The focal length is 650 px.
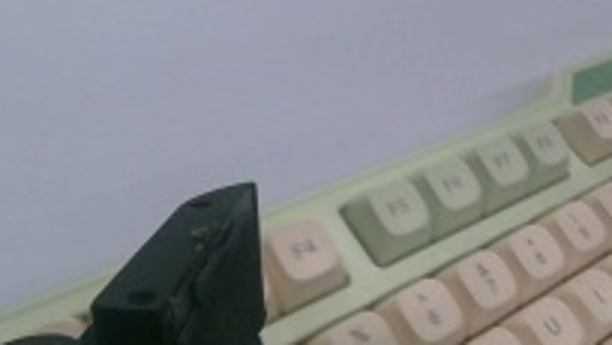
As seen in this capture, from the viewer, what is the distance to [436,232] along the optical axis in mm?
170

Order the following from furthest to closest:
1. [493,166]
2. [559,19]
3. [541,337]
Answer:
[559,19] > [493,166] > [541,337]

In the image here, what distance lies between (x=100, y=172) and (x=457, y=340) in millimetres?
121

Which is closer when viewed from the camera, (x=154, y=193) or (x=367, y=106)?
(x=154, y=193)

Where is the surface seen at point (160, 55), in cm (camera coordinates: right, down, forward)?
(-5.1, -4.2, 24.9)

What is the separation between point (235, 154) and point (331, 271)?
0.081m

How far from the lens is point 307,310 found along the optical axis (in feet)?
0.497

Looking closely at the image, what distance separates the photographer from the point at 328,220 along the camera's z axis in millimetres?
168

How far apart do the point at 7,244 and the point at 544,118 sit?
164 millimetres

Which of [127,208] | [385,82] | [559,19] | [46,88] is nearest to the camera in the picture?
[127,208]

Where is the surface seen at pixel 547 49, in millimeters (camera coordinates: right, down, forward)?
(112, -57, 293)

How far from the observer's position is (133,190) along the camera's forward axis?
20.6cm

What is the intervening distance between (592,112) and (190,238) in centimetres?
16.1

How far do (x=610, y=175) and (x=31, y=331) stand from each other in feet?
0.551

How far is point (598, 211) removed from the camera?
18.1 centimetres

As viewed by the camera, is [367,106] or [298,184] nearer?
[298,184]

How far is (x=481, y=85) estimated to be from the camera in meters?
0.267

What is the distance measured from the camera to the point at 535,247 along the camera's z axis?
16.6 centimetres

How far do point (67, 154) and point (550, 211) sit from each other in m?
0.147

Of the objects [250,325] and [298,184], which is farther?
[298,184]

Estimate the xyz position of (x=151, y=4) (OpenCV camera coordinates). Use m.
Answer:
(-0.058, -0.064, 0.267)

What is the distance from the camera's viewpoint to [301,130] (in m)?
0.234

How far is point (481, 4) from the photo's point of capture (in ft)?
1.011
